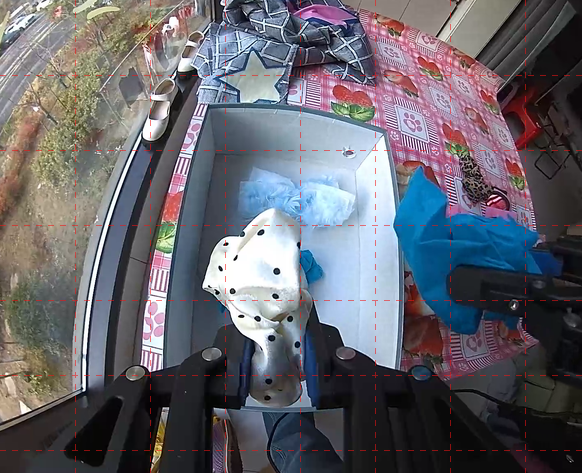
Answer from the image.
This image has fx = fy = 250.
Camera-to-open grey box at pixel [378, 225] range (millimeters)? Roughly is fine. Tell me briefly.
It's 269 millimetres away.
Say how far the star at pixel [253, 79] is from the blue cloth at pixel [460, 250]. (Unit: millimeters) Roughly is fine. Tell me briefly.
It's about 381 millimetres.
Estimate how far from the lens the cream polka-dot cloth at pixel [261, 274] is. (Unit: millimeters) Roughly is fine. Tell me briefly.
Approximately 84 millimetres.
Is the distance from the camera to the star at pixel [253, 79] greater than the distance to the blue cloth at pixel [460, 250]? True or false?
True.
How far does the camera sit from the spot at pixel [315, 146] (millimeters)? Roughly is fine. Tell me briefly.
306 millimetres from the camera.
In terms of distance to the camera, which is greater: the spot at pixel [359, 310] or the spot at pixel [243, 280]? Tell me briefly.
The spot at pixel [359, 310] lies farther out.
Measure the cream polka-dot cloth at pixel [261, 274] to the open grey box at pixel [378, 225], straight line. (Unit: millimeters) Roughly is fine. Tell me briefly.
It's about 215 millimetres.
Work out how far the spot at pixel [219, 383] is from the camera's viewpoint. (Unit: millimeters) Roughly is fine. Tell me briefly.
67 millimetres from the camera.
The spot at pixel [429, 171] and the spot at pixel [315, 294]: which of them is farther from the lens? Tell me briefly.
The spot at pixel [429, 171].
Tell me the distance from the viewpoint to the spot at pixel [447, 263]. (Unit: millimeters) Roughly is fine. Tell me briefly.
95 millimetres from the camera.
